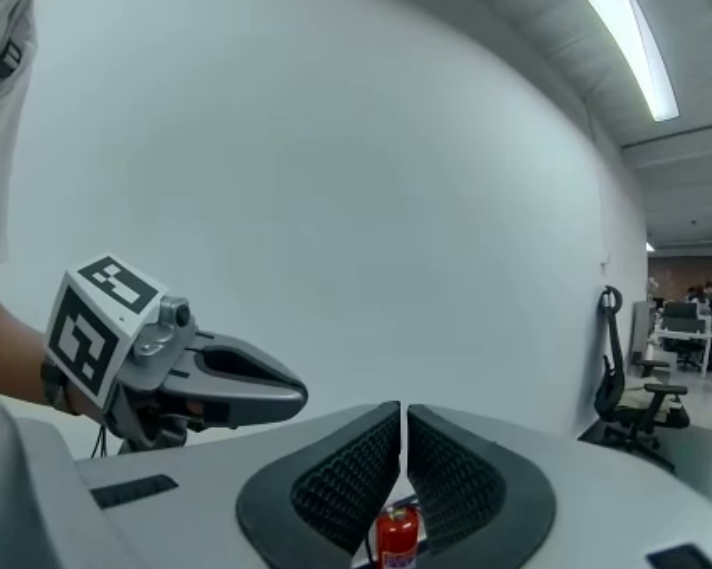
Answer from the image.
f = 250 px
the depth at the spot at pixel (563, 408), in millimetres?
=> 1057 millimetres from the camera.
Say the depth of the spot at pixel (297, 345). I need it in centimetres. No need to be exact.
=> Estimated at 58 centimetres.
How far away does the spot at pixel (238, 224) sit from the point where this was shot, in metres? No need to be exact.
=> 0.53 metres or so.
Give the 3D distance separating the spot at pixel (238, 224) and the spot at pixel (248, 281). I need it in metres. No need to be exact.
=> It's about 0.12 metres.
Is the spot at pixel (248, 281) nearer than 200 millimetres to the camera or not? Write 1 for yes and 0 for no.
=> 0
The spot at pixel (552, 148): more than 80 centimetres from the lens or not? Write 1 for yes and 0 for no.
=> 1
